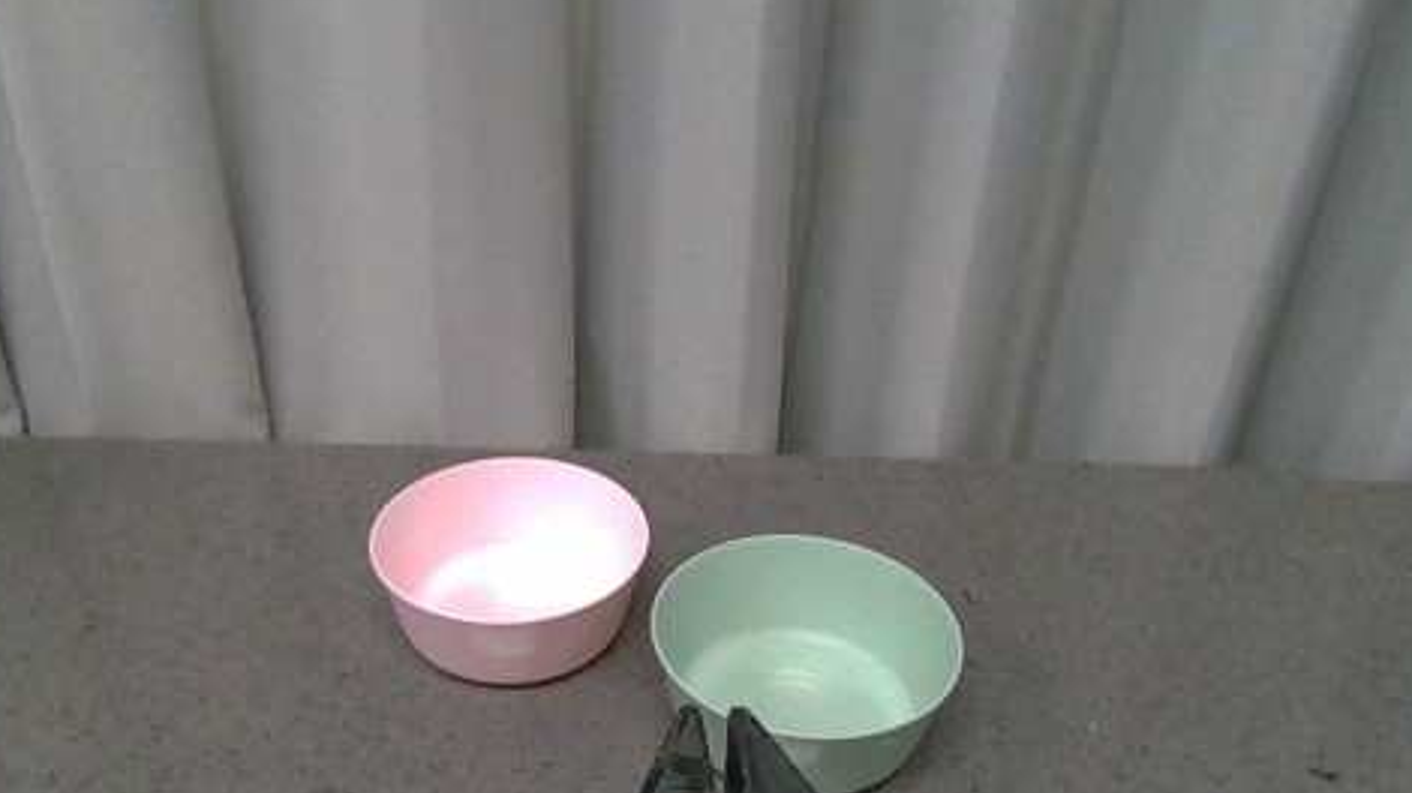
Horizontal direction for moving the pale green round bowl at (818, 635) to the pink round bowl at (506, 560)? (left/right)
Answer:
left
Suppose the fingers open to 8 cm. Is the pink round bowl at (506, 560) too wide to slip between them? Write 1 for yes and 0 for no.
Answer:
1
